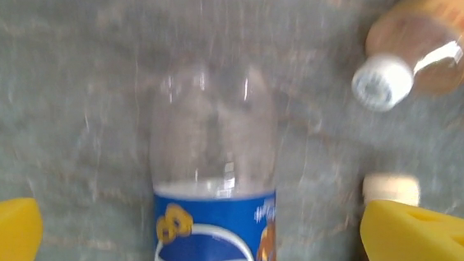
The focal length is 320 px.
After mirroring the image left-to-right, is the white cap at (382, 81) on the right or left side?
left

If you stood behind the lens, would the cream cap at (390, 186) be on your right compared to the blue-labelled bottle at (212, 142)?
yes

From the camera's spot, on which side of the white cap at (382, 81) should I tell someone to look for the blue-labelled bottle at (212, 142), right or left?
left

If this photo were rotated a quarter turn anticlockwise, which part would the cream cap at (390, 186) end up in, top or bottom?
top

